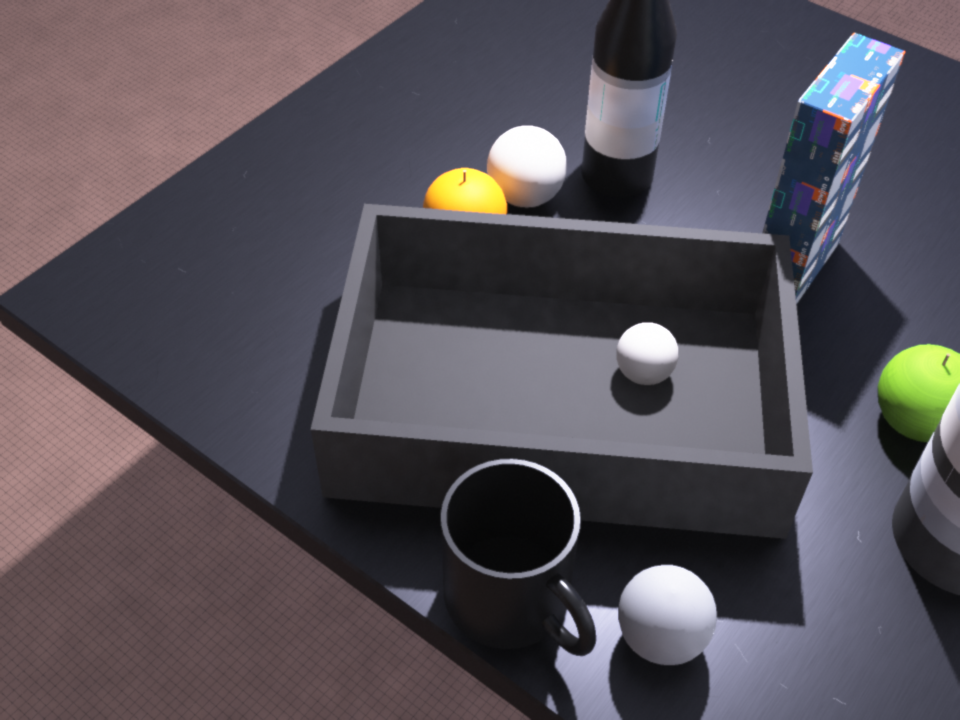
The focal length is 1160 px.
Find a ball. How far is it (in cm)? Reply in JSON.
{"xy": [647, 354], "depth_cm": 78.7}
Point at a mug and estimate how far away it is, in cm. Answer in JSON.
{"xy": [513, 537], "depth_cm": 73.7}
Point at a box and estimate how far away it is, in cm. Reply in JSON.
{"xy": [830, 152], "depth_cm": 75.2}
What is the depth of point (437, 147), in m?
0.98
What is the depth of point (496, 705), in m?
1.30
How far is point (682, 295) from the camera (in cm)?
85.4
